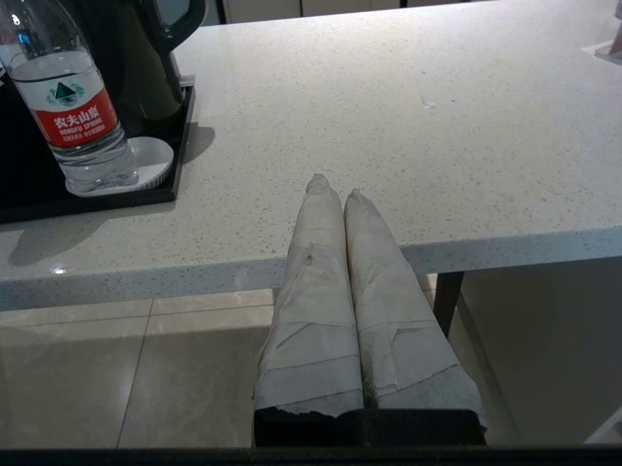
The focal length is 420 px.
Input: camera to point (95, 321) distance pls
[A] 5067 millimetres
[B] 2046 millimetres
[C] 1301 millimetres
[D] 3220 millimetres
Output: C
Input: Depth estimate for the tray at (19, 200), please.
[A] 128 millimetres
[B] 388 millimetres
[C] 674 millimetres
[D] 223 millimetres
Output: B
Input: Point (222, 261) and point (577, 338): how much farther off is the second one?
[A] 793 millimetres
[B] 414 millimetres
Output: B
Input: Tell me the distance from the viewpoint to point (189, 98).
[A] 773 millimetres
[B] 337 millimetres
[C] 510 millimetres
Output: C
